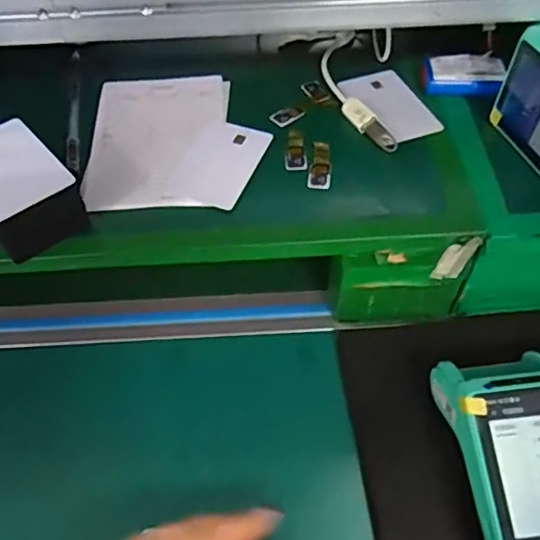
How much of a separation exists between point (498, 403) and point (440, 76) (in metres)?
0.261

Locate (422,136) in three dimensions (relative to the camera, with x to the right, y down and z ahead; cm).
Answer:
(11.8, -10.4, 42.9)

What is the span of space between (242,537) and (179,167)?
25.2cm

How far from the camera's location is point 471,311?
0.440m

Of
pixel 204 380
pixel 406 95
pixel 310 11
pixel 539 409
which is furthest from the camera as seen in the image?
pixel 406 95

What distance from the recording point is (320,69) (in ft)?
1.556

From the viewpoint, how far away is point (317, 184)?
39.9 cm

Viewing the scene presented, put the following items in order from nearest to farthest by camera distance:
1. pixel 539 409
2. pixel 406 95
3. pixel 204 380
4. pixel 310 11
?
pixel 539 409
pixel 310 11
pixel 204 380
pixel 406 95

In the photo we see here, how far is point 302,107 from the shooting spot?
1.477 feet

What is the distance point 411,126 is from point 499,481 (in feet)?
0.863

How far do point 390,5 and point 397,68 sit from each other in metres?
0.105

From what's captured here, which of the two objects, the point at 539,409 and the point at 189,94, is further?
the point at 189,94

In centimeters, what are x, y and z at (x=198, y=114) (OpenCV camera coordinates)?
(-5.7, -12.3, 44.0)

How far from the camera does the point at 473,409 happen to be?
1.113 ft

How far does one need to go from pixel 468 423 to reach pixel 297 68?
1.045 ft

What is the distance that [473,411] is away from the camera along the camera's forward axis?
1.113 feet

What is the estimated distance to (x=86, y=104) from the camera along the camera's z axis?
0.446 m

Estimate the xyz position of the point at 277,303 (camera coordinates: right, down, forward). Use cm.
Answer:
(0.6, 2.9, 47.0)

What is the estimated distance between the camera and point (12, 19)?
36.0cm

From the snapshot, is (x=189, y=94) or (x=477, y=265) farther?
(x=189, y=94)

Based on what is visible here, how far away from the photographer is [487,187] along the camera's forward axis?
1.323 ft

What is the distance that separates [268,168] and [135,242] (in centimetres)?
11.1

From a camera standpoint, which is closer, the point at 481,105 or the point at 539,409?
the point at 539,409
